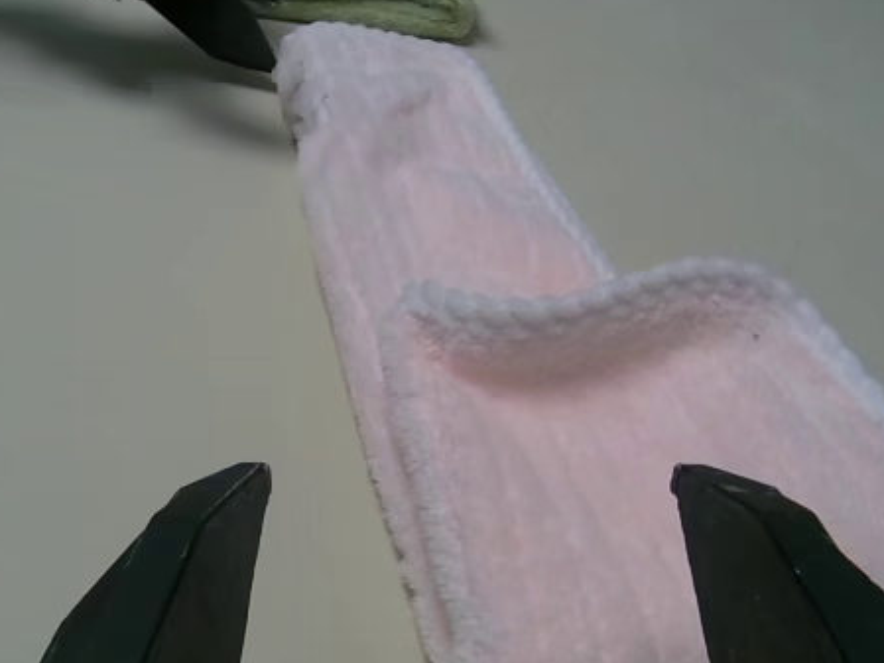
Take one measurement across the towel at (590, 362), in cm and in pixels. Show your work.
True span ≈ 12.5 cm
Edge pixels: (361, 432), (802, 299)
Span in pixels = √((802 - 361)² + (432 - 299)²) = 461 px
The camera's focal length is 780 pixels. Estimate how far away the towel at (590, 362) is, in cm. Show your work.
Distance = focal length × true span / span in pixels = 780 × 12.5 / 461 = 21.1 cm
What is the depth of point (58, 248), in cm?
25.6
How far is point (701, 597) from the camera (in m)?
0.111
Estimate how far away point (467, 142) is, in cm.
35.8
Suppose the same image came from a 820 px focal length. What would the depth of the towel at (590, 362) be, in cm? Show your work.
Distance = focal length × true span / span in pixels = 820 × 12.5 / 461 = 22.2 cm
